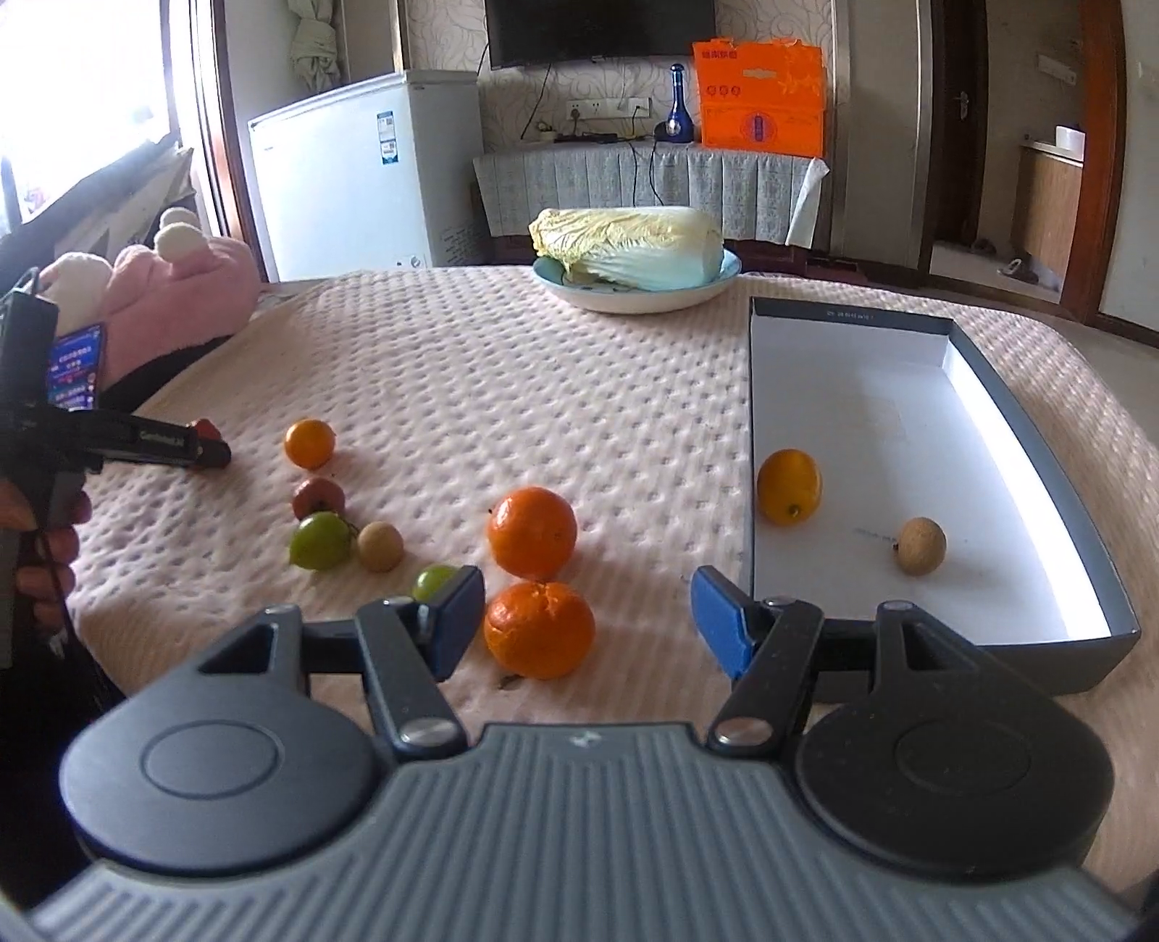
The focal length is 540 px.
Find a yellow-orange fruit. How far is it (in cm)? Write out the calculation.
Location: (790, 486)
Opposite edges: (788, 448), (788, 527)
Size in the image = 527 − 448 = 79 px
True size ≈ 3.6 cm
Distance = focal length × true size / size in the image = 540 × 3.6 / 79 = 24.6 cm
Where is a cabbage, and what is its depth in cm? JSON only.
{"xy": [631, 243], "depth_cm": 46.5}
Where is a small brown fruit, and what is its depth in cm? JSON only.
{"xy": [921, 544], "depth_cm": 19.9}
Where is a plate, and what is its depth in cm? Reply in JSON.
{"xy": [631, 301], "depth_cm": 44.6}
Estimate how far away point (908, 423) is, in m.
0.304
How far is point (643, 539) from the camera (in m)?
0.249
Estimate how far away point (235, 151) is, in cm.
169.0
